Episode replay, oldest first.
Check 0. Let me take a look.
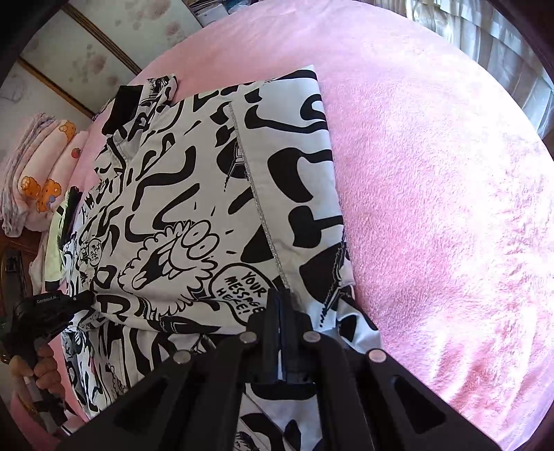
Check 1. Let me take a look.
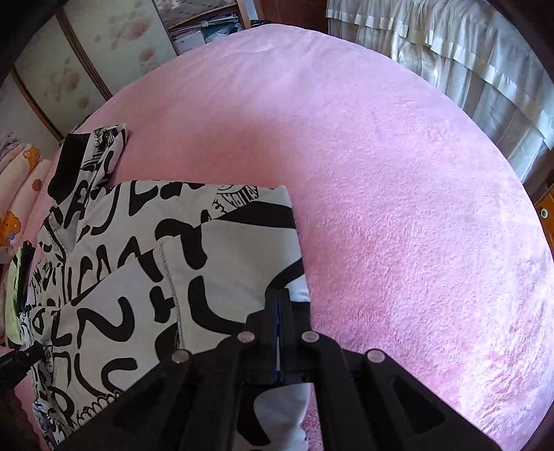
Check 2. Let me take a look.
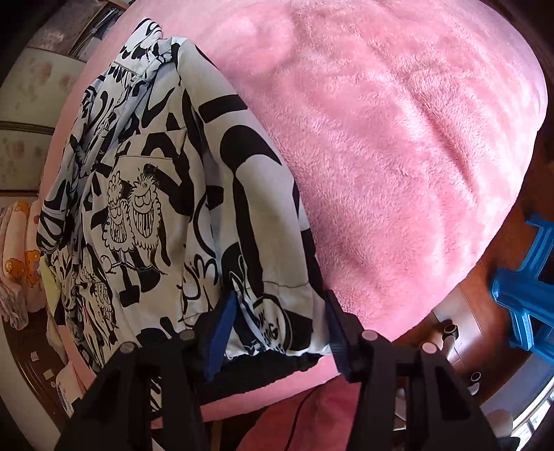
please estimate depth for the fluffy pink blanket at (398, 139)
The fluffy pink blanket at (398, 139) sits about 90 millimeters away.

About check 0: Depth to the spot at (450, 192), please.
Estimated at 119 millimeters.

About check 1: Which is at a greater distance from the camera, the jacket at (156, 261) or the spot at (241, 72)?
The spot at (241, 72), I'd say.

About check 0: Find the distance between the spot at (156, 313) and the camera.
About 169 millimeters.

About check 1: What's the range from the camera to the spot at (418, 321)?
107 millimeters from the camera.

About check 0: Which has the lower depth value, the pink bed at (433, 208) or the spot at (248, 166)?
The pink bed at (433, 208), it seems.

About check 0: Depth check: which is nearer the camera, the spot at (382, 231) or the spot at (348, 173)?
That's the spot at (382, 231).

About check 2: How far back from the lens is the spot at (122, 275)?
159 millimeters, roughly.

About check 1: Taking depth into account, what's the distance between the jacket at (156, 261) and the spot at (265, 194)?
They're about 98 millimeters apart.

